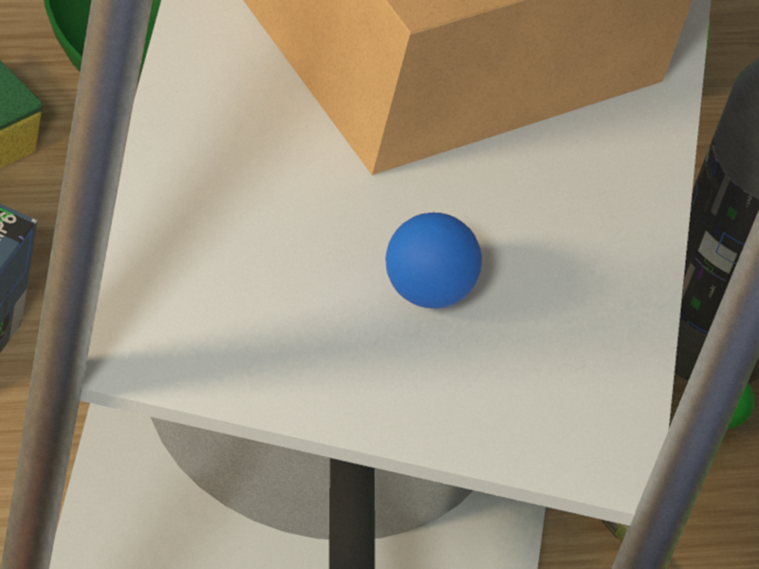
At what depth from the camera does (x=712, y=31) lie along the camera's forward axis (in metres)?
1.927

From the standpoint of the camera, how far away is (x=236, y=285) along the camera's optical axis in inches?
50.64

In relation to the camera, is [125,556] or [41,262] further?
[41,262]

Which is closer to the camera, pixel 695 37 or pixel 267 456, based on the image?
pixel 695 37

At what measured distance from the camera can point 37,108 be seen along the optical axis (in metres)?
1.726

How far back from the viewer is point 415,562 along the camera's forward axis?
1610mm

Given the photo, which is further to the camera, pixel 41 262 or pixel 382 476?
pixel 41 262

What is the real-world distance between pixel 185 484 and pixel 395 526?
0.110m

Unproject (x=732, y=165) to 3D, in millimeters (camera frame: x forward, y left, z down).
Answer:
(1625, -183, -62)

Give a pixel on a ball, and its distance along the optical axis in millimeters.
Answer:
(434, 260), 1268 millimeters

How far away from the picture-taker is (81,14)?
1.809 metres

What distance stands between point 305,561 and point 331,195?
1.062ft

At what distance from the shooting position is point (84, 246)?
1.159 m

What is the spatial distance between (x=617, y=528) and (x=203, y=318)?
0.436 meters

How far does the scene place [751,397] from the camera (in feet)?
5.590

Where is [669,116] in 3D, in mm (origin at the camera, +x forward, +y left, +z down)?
(1398, -129, -75)

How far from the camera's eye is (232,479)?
1.593m
